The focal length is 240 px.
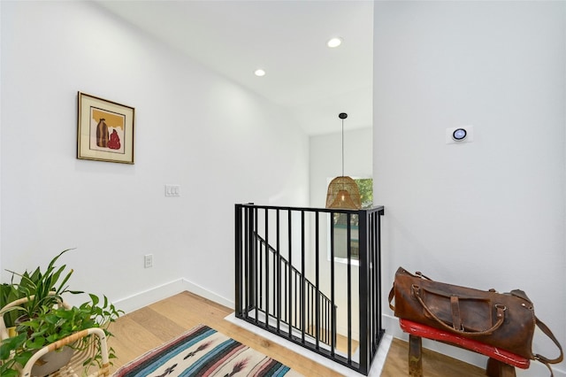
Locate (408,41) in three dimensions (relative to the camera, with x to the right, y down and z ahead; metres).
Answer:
(0.89, -1.05, 1.70)

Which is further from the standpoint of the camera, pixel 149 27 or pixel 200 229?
pixel 200 229

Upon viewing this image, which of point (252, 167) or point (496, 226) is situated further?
point (252, 167)

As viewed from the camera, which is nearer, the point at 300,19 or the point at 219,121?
the point at 300,19

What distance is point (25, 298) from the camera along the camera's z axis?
1224 millimetres

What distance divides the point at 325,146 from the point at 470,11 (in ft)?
12.0

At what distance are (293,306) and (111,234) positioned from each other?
131 inches

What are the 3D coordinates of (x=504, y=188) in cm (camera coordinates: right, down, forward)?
(129, 0, 138)

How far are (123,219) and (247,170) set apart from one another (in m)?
1.69

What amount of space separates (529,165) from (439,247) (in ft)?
2.18

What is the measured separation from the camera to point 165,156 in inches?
94.1

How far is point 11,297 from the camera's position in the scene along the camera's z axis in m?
1.36

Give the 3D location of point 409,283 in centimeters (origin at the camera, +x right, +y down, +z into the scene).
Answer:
(70, 53, 133)

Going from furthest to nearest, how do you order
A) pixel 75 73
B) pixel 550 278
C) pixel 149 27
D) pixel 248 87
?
pixel 248 87 > pixel 149 27 > pixel 75 73 > pixel 550 278

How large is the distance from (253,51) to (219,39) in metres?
0.36

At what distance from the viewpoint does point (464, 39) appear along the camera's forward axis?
1498 millimetres

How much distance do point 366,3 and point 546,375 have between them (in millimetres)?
2692

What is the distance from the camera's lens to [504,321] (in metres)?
1.09

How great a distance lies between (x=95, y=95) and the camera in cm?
190

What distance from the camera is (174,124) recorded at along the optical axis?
8.08 feet

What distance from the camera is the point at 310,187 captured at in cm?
528

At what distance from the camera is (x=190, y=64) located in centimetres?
264

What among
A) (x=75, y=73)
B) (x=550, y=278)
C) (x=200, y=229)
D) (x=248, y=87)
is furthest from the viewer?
(x=248, y=87)
